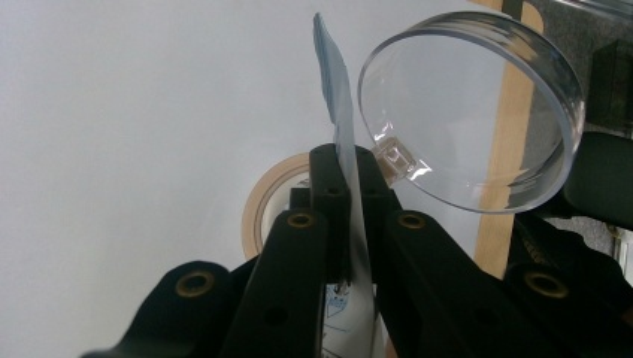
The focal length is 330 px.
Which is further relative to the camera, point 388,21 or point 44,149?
point 388,21

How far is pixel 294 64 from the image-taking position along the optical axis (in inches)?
10.59

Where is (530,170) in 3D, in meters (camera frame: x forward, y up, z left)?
(0.120, 0.003, -0.080)

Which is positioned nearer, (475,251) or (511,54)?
(511,54)

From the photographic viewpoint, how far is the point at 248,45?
266 millimetres

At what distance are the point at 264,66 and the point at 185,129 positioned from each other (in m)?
0.081

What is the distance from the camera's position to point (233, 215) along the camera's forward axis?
0.248 metres

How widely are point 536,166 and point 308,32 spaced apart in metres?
0.216

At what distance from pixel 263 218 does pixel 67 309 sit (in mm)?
177

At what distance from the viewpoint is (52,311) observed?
0.226 m

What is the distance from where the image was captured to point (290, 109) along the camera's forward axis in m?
0.264

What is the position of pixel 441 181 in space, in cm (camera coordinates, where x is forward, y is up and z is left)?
(14.8, -0.1, -5.7)

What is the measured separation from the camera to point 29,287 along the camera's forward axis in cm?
22.6

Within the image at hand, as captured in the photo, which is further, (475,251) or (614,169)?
(614,169)

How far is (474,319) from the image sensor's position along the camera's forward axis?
51 millimetres

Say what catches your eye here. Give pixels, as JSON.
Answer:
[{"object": "clear round lid", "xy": [476, 112]}]

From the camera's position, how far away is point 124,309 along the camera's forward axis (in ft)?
0.759

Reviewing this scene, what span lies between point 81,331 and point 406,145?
253 mm
